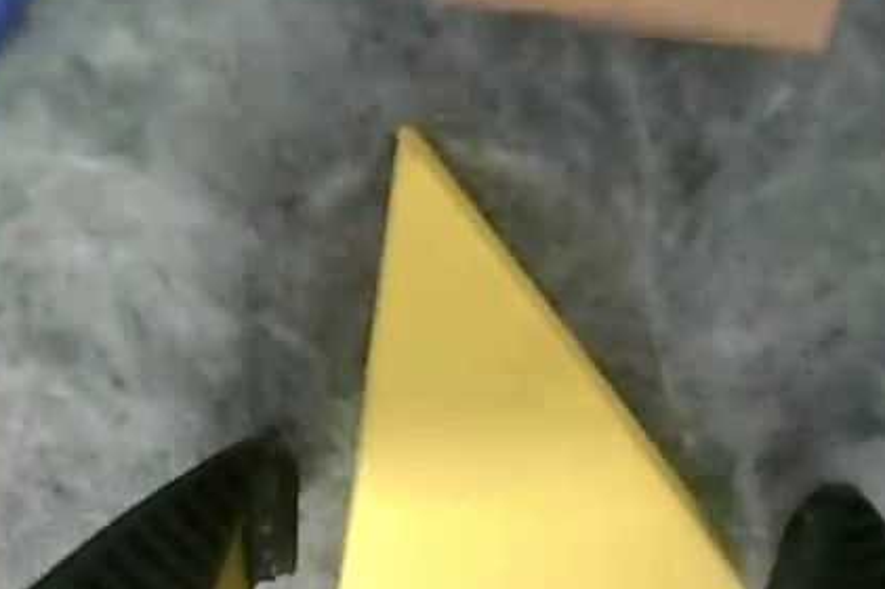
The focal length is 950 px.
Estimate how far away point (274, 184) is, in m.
0.102
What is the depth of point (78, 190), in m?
0.103
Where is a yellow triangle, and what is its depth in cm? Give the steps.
Pixel: (532, 550)
Edge pixels: (358, 465), (697, 511)
Apparent span = √((697 - 358)² + (511 - 465)²) = 342 px
Actual span ≈ 4.0 cm
Distance from the camera = focal length × actual span / apparent span = 950 × 4.0 / 342 = 11.1 cm
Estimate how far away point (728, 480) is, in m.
0.118
